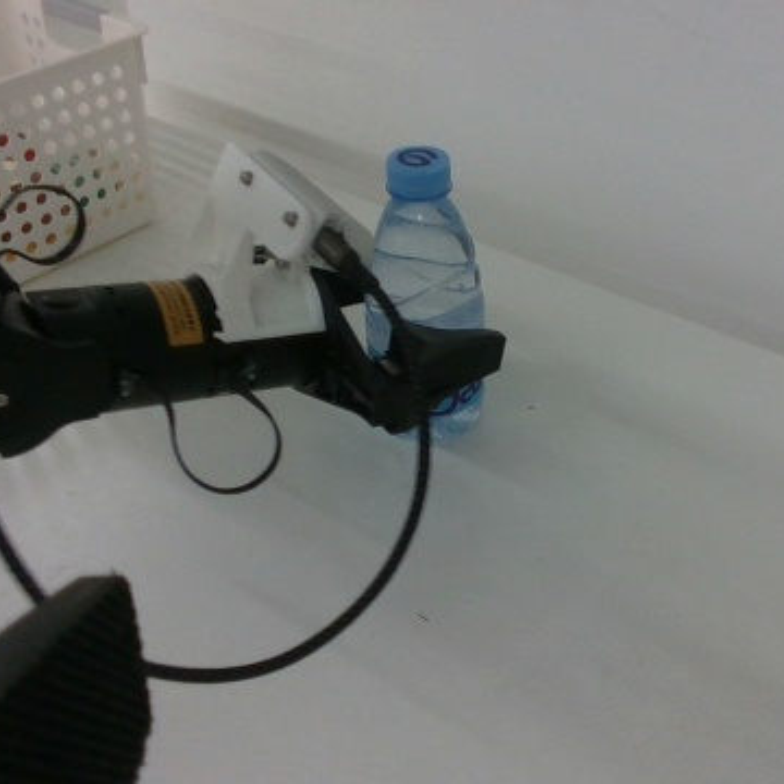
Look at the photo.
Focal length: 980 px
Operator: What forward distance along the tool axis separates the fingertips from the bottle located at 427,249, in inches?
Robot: ~15.4 inches
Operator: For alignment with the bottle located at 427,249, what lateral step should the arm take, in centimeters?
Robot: left by 2.3 centimeters
